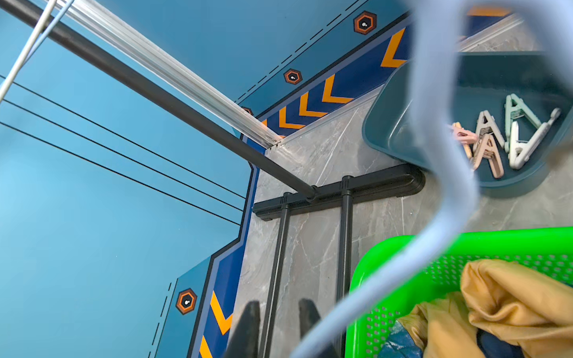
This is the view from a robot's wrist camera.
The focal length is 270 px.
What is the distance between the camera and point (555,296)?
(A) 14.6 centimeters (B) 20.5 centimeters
(B)

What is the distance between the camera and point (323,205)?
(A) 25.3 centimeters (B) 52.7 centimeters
(B)

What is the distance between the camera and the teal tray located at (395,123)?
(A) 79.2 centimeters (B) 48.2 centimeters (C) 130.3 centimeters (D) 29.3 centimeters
(B)

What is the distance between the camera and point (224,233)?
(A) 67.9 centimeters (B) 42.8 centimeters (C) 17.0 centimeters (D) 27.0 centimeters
(A)

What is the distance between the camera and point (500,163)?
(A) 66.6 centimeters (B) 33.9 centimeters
(B)

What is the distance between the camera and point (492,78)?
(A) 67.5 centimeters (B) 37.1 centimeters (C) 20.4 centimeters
(B)

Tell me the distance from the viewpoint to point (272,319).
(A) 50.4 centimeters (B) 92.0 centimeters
(A)

